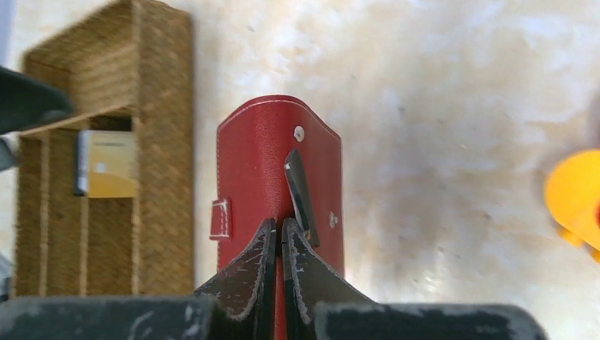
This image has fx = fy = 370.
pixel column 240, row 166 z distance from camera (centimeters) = 16.5
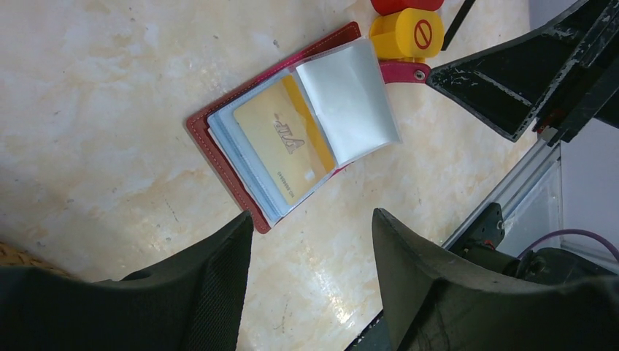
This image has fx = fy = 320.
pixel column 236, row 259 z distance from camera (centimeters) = 10.5
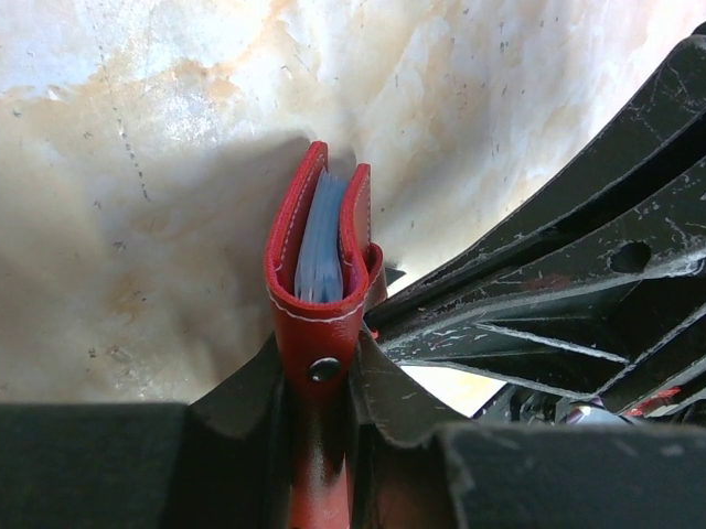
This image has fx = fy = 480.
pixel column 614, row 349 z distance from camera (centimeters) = 15.1
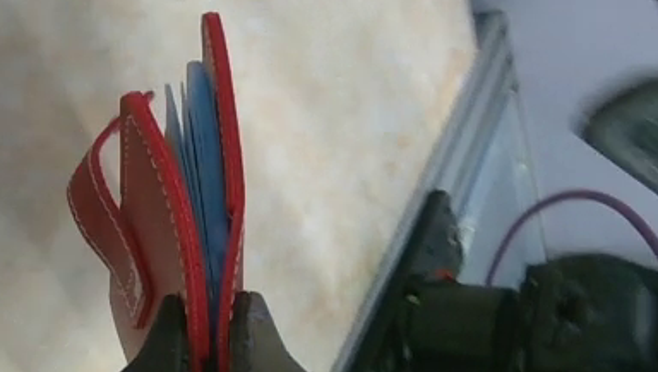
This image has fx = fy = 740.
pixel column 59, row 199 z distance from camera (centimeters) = 22.9
